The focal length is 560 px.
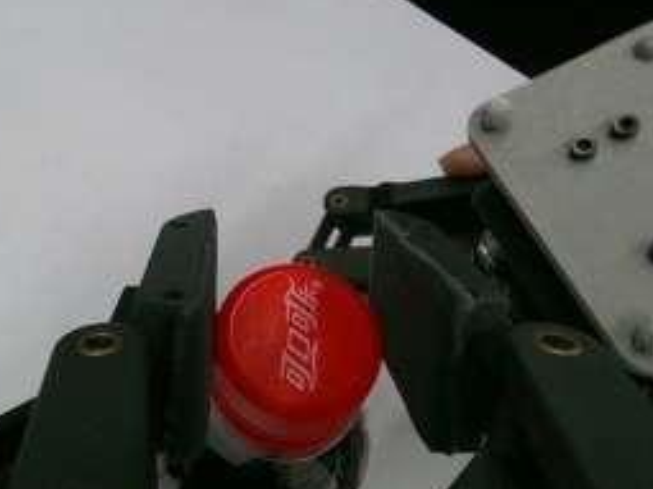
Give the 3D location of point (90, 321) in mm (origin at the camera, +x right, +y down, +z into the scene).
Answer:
(-123, 40, 275)

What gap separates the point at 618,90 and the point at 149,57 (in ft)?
1.052

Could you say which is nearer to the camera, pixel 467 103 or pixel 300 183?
pixel 300 183

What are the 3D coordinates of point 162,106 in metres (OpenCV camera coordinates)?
(-0.108, -0.091, 0.355)

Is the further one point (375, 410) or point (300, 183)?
point (300, 183)

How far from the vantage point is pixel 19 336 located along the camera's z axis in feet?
0.851

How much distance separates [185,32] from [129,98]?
0.257 ft

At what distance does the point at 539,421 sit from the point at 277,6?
42.8 centimetres

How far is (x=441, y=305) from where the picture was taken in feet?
0.288

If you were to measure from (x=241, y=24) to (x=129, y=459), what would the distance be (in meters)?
0.411

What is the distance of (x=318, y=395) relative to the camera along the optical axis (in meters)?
0.094

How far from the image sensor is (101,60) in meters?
0.358

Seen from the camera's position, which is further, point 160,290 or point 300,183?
point 300,183

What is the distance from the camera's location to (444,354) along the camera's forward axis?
8.7 cm

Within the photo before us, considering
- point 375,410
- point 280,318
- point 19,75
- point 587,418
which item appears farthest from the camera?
point 19,75

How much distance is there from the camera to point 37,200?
0.297m

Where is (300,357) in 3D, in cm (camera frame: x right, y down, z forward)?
(-0.5, 2.0, 9.7)

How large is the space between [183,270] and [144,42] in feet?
1.115

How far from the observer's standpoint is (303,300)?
105 mm

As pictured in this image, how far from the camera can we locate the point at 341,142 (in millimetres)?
388

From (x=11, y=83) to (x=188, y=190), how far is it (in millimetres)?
133

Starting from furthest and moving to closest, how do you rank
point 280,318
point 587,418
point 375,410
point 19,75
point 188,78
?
point 188,78 → point 19,75 → point 375,410 → point 280,318 → point 587,418

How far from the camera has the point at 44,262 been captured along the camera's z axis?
0.923 feet
